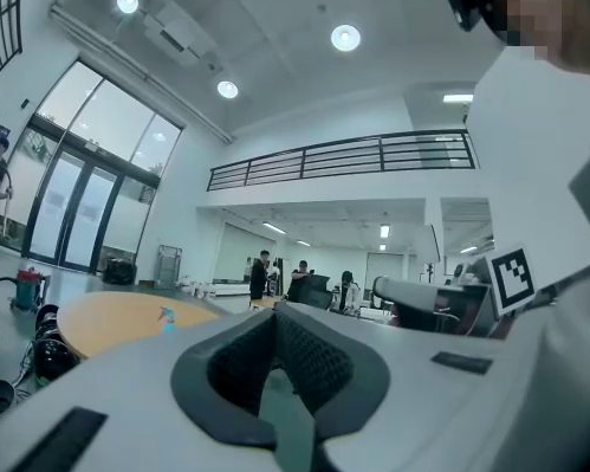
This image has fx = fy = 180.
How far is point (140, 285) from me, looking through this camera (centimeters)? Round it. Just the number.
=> 316
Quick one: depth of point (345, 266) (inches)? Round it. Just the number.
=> 281
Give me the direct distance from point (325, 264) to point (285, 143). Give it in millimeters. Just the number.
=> 5159
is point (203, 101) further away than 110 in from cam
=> Yes
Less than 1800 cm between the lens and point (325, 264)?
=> Yes
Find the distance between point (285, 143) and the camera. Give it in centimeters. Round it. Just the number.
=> 376
